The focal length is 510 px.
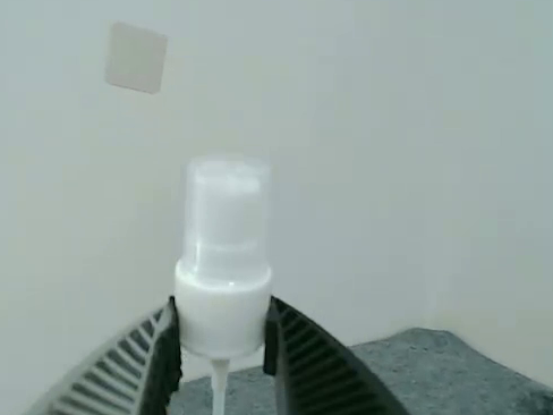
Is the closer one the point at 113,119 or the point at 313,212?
the point at 113,119

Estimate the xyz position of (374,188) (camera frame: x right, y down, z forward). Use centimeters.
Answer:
(13.7, -2.6, 72.6)

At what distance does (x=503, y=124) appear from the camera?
0.748 m

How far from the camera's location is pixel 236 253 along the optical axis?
120 mm

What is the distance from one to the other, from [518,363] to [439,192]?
0.883ft

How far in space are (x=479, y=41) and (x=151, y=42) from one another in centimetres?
50.2

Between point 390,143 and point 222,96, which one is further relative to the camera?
point 390,143

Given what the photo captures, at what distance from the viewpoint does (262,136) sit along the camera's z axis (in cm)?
59.7

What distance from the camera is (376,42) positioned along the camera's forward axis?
2.191 feet

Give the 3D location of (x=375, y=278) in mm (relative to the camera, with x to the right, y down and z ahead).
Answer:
(147, 106, 769)

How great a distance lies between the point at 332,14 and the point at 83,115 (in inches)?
12.56

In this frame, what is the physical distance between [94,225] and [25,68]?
15.7 centimetres

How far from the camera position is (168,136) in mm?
527

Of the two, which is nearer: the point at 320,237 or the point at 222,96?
the point at 222,96

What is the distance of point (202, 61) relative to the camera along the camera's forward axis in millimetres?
533

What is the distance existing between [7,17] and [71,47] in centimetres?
5.6

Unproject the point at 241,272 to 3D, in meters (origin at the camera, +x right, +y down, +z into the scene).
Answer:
(-0.008, 0.016, 0.122)

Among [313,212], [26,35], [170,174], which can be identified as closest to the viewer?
[26,35]

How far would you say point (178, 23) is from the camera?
0.509 meters

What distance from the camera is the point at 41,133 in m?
0.453

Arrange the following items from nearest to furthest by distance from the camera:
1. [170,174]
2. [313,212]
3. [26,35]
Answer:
[26,35] < [170,174] < [313,212]

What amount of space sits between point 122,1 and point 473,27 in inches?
20.45

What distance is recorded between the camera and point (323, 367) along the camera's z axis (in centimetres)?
10.5
